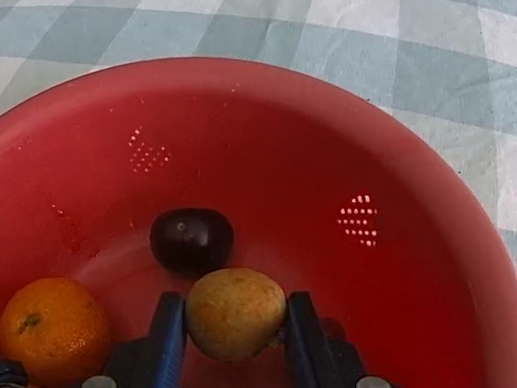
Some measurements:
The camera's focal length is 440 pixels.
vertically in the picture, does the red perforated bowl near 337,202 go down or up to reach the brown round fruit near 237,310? down
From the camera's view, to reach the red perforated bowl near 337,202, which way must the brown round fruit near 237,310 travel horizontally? right
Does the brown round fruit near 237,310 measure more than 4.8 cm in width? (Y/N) N
